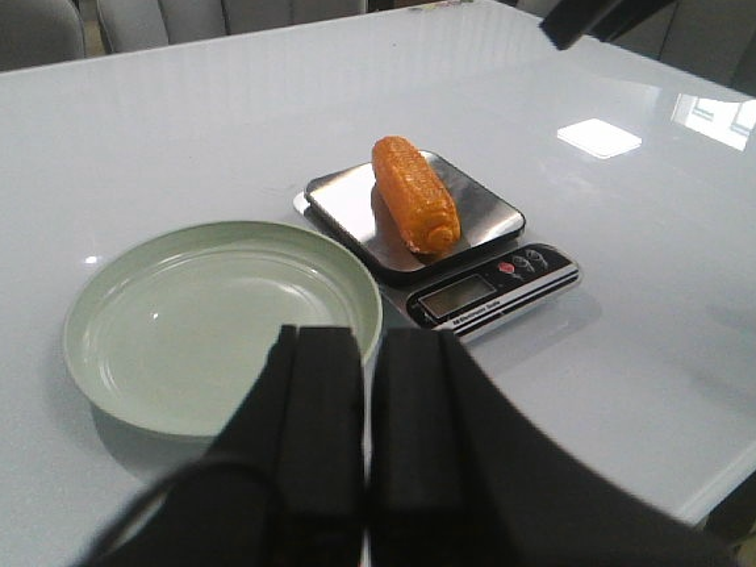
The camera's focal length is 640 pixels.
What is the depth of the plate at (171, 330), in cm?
41.2
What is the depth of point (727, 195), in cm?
62.7
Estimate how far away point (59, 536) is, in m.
0.32
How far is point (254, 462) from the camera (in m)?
0.07
